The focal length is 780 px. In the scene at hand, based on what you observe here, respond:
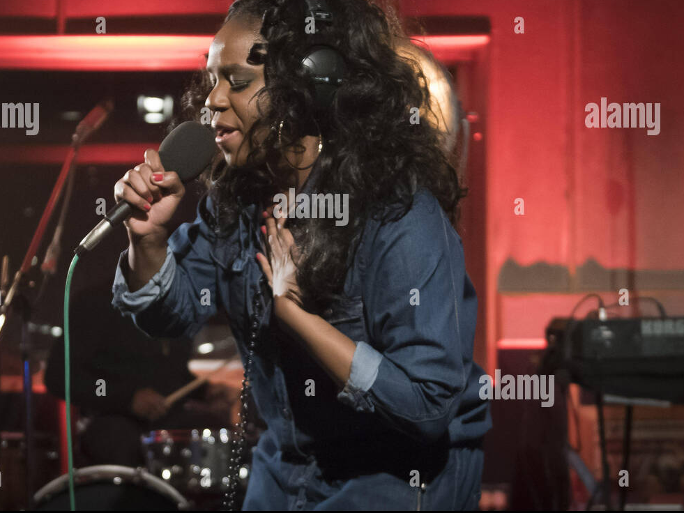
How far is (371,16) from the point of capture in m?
1.46

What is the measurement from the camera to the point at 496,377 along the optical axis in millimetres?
3330

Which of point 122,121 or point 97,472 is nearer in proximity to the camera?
point 97,472

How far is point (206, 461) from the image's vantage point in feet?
9.37

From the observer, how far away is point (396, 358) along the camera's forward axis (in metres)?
1.18

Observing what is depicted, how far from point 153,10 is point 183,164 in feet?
6.86

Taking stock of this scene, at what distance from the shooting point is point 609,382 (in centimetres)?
259

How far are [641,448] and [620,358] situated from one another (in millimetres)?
903

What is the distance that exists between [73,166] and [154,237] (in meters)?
1.58

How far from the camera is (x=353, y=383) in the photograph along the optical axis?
1.17 meters

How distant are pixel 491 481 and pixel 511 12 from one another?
6.40ft

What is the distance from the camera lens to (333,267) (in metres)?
1.29

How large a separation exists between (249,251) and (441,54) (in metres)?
2.11

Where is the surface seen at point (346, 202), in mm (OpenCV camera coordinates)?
(7, -91, 1312)

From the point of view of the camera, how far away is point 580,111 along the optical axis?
3291 mm

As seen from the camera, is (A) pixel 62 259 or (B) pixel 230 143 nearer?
(B) pixel 230 143

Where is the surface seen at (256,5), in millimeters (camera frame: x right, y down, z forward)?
(-150, -443, 1365)

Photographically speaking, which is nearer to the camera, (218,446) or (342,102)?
(342,102)

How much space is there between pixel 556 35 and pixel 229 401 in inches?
79.1

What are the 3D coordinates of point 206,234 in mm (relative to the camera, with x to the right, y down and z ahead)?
(-265, -43, 1511)

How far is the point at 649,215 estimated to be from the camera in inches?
130
